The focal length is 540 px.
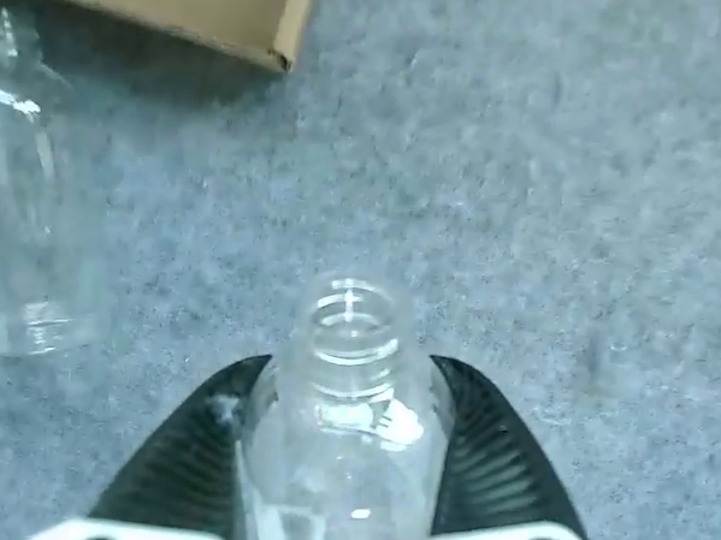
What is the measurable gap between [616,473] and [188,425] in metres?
0.224

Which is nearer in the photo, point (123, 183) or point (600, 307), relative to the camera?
point (123, 183)

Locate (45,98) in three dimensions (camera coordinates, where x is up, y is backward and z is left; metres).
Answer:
(0.062, -0.197, 0.113)

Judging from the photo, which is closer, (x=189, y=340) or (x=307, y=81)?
(x=307, y=81)

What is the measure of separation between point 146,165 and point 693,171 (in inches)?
8.53

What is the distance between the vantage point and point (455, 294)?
225 millimetres

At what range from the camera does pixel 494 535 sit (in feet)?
0.248

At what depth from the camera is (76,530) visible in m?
0.073

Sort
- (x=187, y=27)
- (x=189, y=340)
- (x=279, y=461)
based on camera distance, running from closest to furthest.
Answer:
1. (x=279, y=461)
2. (x=187, y=27)
3. (x=189, y=340)

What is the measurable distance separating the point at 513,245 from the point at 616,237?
0.044 m

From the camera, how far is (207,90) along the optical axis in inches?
7.89

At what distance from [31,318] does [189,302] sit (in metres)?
0.061

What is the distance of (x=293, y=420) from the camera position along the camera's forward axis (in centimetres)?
11.2

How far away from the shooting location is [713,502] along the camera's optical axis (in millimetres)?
258

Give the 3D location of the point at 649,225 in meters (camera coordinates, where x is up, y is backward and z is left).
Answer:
(0.018, -0.224, -0.120)

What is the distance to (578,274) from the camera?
22.7cm

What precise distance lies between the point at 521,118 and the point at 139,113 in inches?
5.67

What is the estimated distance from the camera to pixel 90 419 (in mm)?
226

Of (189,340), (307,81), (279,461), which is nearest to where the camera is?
(279,461)

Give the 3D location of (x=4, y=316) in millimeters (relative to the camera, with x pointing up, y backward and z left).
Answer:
(-18, -215, 139)

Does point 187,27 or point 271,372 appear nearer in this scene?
point 271,372

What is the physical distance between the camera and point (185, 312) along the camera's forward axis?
219 millimetres

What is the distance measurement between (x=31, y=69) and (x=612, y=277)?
237 mm
